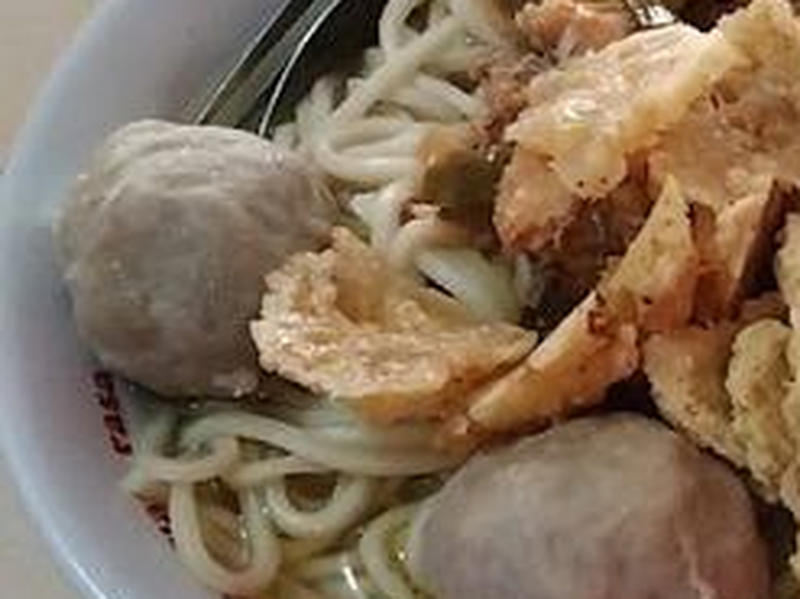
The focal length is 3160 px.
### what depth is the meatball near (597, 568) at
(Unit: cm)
41.1

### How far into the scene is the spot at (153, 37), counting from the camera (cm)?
48.9

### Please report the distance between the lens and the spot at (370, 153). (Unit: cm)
49.3

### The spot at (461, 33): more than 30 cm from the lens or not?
yes

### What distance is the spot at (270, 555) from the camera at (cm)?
45.5

